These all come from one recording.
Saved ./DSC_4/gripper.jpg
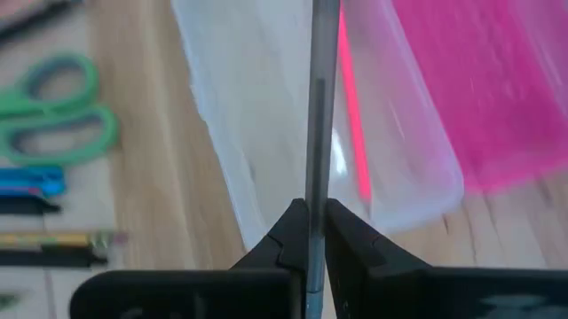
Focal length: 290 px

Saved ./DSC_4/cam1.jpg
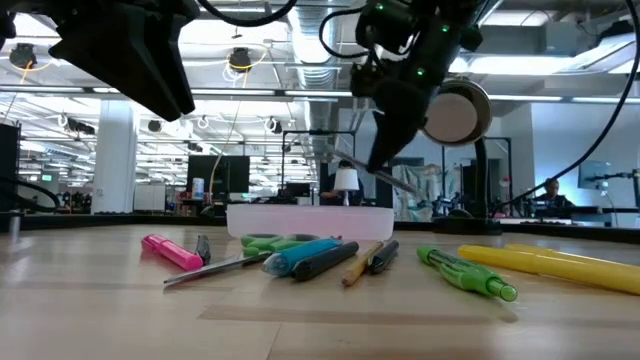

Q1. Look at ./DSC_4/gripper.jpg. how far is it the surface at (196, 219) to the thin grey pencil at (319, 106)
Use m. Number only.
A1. 0.130

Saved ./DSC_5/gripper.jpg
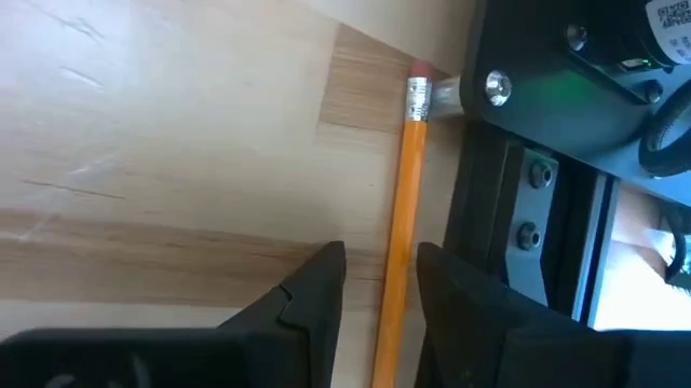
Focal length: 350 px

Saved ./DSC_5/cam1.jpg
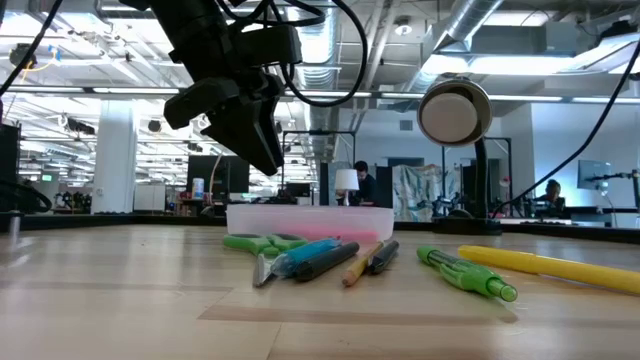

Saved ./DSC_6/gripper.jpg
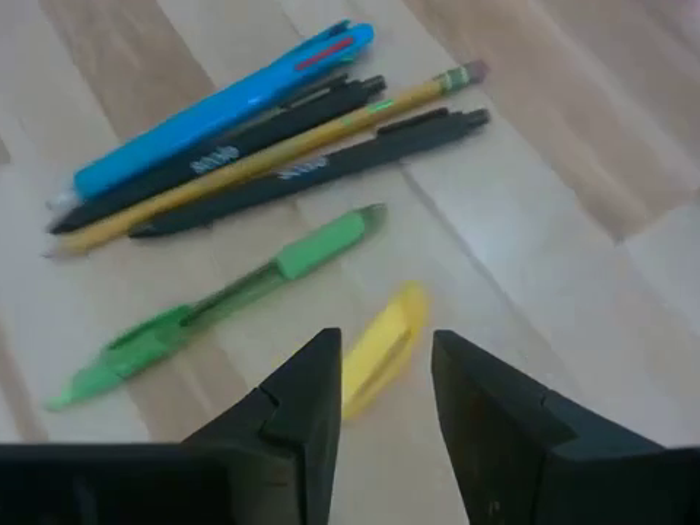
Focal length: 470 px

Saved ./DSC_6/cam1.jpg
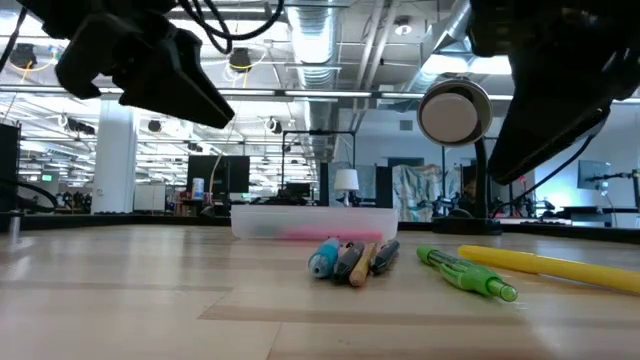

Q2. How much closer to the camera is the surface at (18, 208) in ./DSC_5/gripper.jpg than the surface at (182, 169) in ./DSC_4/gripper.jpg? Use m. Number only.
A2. 0.123

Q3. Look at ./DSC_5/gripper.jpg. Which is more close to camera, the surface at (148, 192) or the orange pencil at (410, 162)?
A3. surface at (148, 192)

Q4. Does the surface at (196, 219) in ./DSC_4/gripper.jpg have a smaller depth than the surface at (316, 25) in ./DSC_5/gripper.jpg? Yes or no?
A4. No

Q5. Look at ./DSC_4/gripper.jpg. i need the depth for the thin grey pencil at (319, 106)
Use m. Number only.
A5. 0.099

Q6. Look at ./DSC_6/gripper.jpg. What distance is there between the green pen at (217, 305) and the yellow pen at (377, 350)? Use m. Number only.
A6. 0.060

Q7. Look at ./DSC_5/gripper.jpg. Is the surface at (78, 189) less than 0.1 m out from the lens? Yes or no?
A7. Yes

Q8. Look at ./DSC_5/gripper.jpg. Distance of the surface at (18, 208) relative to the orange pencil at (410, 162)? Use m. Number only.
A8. 0.098

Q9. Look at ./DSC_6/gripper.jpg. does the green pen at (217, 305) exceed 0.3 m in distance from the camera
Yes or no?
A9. No

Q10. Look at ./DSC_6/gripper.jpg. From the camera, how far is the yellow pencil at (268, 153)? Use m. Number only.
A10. 0.186

